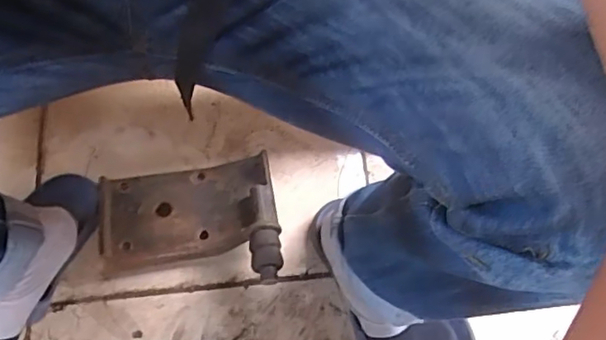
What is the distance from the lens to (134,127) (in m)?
0.73

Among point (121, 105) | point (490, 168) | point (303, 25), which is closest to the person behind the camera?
point (490, 168)

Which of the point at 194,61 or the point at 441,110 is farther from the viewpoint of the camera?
the point at 194,61

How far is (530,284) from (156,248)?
460 mm

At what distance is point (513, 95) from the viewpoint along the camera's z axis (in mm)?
240

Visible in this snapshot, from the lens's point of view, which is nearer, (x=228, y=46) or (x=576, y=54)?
(x=576, y=54)

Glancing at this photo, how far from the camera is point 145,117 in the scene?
2.414 ft

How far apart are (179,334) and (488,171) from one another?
491mm

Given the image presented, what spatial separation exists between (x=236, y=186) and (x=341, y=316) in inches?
7.62

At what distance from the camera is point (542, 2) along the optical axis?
0.25 meters

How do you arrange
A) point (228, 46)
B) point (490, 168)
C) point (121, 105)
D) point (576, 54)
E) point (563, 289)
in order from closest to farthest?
point (576, 54), point (490, 168), point (563, 289), point (228, 46), point (121, 105)

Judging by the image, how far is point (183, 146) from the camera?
724 millimetres

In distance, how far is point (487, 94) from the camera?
24.9 centimetres

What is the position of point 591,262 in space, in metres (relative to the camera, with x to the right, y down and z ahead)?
(0.122, 0.039, 0.244)

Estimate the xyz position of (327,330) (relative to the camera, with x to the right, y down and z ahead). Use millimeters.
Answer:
(27, 179, 646)

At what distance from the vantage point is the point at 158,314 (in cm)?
65.5

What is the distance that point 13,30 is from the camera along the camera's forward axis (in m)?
0.40

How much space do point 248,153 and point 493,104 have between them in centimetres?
49.4

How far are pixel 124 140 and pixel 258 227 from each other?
0.23m

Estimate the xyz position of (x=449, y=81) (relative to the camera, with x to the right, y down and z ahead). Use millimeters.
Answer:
(67, -41, 265)

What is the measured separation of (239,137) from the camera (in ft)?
2.38

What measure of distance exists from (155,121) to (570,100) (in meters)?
0.59

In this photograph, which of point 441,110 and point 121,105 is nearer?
point 441,110
